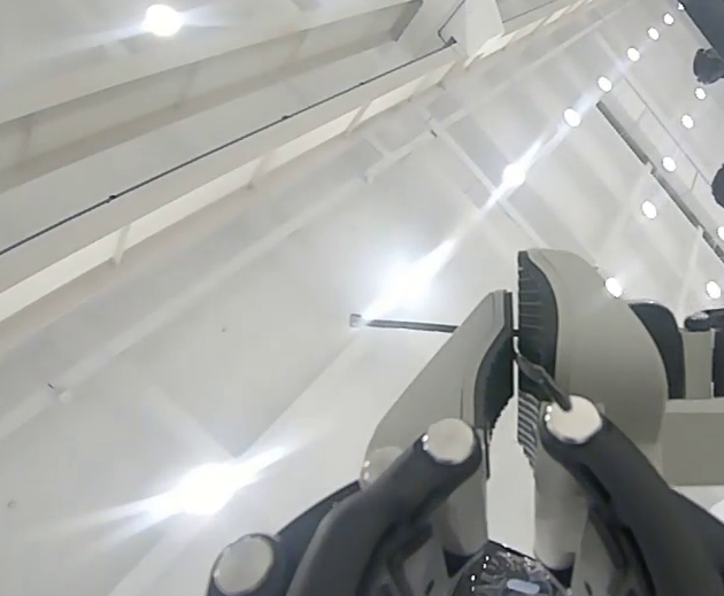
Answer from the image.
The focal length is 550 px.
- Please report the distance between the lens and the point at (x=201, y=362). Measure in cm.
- 363.1 centimeters
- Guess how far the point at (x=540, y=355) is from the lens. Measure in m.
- 0.105 meters
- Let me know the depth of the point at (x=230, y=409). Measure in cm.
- 359.4 centimeters
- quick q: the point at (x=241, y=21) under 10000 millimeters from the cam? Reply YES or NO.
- YES
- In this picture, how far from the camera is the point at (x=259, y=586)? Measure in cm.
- 7.7 centimeters
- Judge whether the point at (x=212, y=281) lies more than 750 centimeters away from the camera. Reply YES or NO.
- NO
